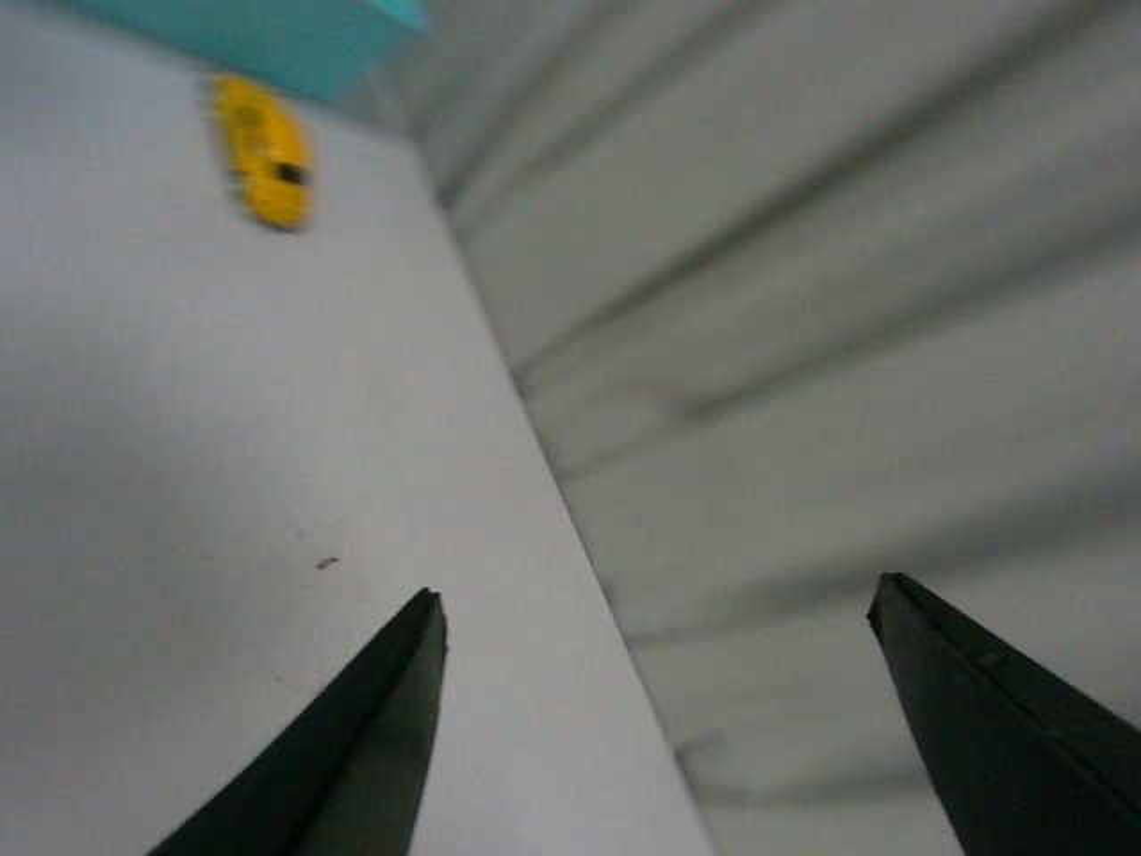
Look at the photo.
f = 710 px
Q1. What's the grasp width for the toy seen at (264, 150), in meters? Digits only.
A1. 0.046

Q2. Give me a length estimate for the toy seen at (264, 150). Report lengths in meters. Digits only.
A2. 0.089

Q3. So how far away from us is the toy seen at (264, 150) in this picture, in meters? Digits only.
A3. 0.396

